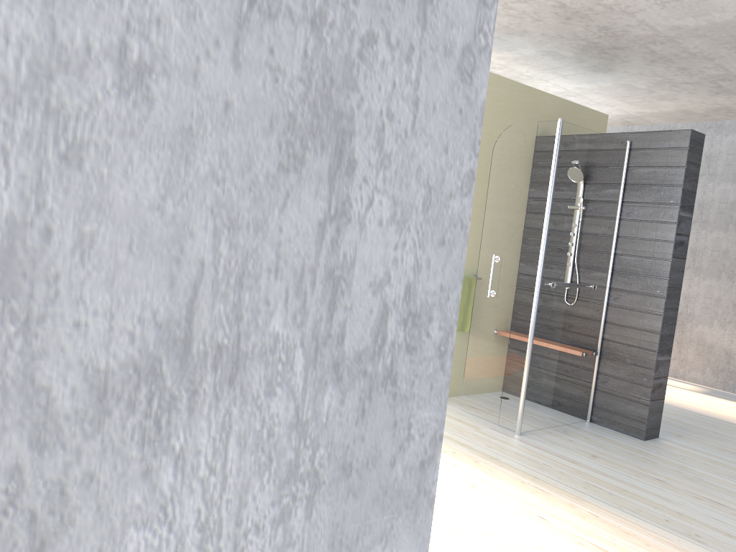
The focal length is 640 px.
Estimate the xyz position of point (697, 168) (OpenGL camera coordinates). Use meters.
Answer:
(2.26, 0.74, -4.37)

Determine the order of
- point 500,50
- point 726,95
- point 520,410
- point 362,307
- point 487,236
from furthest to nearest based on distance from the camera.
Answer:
point 726,95 → point 500,50 → point 487,236 → point 520,410 → point 362,307

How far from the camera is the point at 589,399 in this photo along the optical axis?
4.69 metres

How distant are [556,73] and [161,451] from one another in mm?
5917

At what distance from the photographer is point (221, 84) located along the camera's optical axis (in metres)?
0.21

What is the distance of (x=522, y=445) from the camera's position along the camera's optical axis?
4020mm

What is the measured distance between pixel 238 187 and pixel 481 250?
14.4ft

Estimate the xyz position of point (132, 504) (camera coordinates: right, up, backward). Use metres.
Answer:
(-0.08, -0.07, -0.21)

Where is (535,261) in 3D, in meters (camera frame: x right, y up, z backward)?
(1.09, 0.10, -4.16)

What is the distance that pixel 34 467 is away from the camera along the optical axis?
0.19 metres

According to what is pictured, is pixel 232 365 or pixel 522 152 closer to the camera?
pixel 232 365

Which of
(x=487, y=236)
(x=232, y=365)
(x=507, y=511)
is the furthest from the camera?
(x=487, y=236)

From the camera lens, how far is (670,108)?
6353 mm

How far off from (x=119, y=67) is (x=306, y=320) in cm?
11

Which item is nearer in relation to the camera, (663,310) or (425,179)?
(425,179)

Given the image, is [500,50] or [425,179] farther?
[500,50]

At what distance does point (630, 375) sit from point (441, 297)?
4657 millimetres

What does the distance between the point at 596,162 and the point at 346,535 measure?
4452 millimetres

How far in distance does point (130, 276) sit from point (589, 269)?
15.0ft

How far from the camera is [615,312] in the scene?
182 inches

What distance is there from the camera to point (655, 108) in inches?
253

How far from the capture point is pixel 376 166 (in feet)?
0.83

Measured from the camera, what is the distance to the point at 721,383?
6547 millimetres
